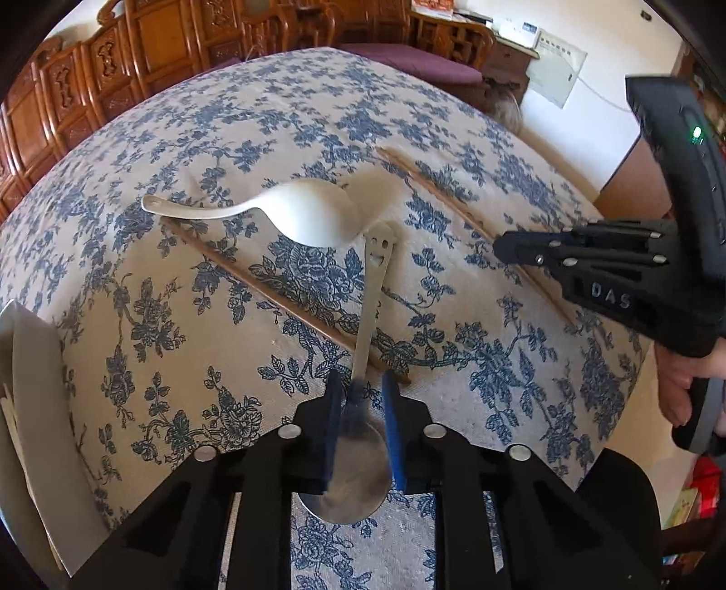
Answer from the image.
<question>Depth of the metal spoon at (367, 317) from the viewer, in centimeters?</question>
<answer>14.6</answer>
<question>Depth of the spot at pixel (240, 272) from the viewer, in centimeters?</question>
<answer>15.2</answer>
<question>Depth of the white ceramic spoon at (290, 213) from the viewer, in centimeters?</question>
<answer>15.1</answer>
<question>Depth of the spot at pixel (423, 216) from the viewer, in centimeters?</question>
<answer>18.2</answer>
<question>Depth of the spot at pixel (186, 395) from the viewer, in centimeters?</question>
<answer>11.9</answer>
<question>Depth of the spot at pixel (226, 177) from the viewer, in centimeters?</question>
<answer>19.1</answer>
